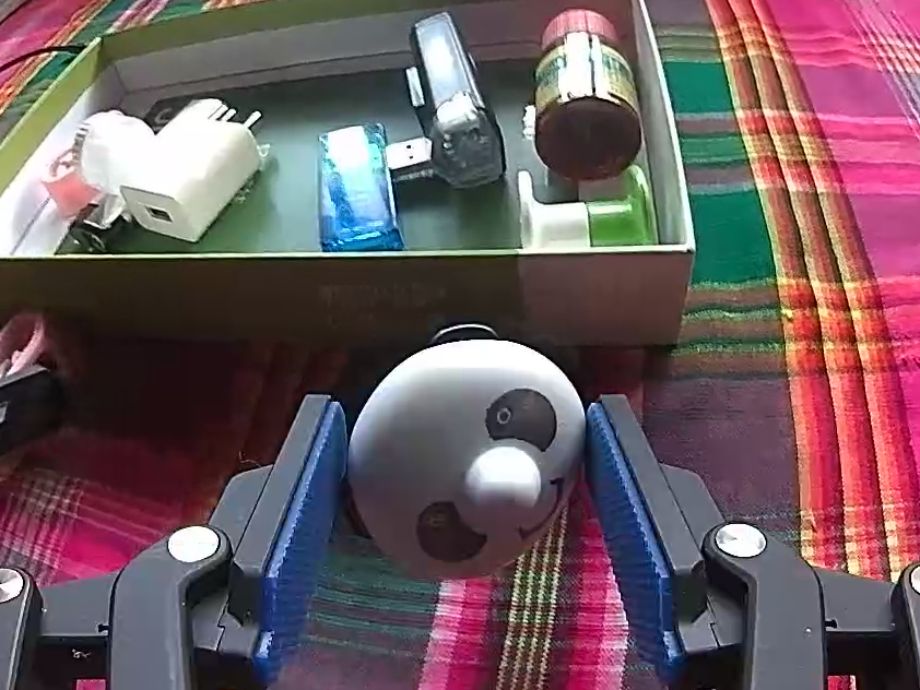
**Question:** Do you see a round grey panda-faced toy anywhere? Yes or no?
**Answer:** yes

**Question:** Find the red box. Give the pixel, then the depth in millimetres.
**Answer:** There isn't a red box in this view.

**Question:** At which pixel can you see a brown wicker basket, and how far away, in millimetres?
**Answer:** I can't spot any brown wicker basket.

